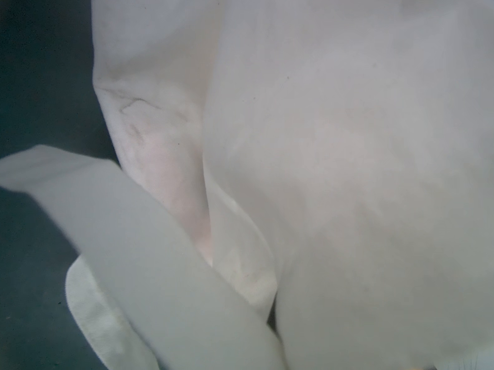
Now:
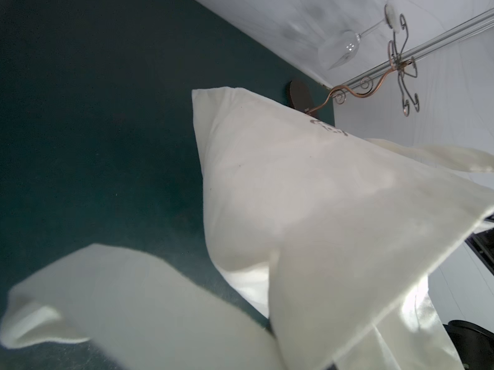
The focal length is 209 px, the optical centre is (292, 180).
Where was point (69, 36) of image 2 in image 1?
out of view
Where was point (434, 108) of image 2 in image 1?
out of view
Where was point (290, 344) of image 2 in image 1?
moved
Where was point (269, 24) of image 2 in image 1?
out of view
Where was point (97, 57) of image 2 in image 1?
out of view
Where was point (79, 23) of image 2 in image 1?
out of view
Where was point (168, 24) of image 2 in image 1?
out of view
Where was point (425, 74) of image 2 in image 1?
out of view
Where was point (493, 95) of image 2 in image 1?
out of view
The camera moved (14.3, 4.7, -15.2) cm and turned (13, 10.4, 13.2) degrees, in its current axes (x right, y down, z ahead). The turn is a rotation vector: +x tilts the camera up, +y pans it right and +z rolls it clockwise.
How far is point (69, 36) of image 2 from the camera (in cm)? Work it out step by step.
In image 1: out of view, so can't triangulate
Depth ≈ 31.1 cm
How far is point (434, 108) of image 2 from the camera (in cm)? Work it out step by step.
In image 1: out of view, so can't triangulate
Depth ≈ 69.0 cm
